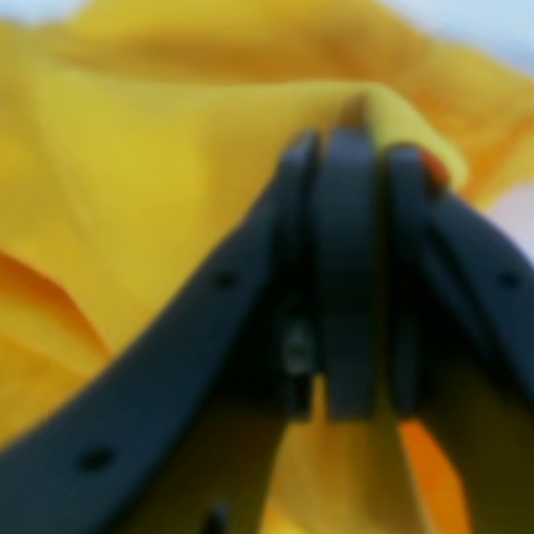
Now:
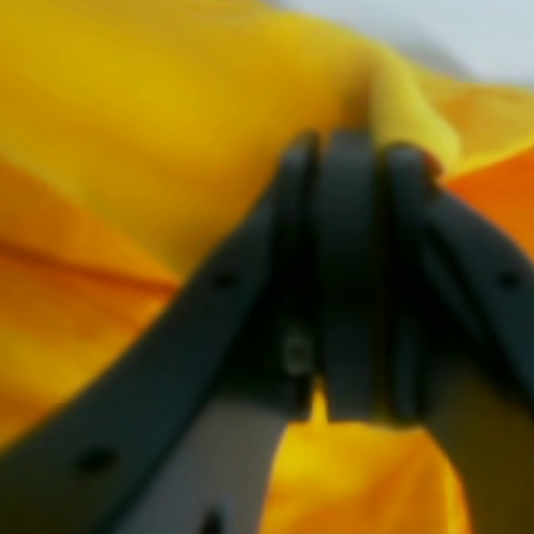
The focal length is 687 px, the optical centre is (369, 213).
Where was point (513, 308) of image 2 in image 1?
on the gripper
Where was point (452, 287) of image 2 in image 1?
on the gripper
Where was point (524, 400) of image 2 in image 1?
on the gripper
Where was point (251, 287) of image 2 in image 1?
on the gripper
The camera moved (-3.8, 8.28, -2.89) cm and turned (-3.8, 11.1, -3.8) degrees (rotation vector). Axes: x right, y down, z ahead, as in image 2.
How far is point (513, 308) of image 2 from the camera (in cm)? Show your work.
In image 1: it moves with the camera, so can't triangulate
Estimated depth ≈ 7.7 cm
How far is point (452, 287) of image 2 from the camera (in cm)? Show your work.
In image 1: it moves with the camera, so can't triangulate
Estimated depth ≈ 8.5 cm
